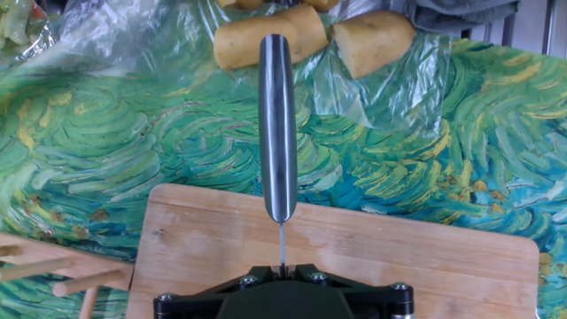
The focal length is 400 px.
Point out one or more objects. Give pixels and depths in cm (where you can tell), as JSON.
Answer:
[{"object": "board", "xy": [407, 257], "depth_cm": 33.3}, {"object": "steel knife handle", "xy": [276, 124]}, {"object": "chunks", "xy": [243, 44], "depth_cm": 37.3}]

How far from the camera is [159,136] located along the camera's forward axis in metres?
0.38

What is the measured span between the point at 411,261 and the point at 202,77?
0.810 ft

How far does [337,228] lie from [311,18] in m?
0.19

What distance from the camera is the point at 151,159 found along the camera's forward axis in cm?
36.8

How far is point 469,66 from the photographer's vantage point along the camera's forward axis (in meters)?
0.39

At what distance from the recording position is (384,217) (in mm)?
340

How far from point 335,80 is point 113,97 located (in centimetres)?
20.4

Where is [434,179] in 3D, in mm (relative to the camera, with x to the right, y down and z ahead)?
(151, 35, 362)

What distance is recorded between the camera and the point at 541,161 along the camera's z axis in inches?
14.46

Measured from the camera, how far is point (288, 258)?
33.4cm

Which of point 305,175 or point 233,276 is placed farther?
point 305,175

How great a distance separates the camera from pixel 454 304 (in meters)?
0.33

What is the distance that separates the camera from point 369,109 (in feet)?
1.24

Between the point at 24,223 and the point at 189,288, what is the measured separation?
158 mm

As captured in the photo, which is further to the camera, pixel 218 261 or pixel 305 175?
pixel 305 175

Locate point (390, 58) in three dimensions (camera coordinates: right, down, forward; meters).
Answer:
(0.115, -0.076, 0.382)
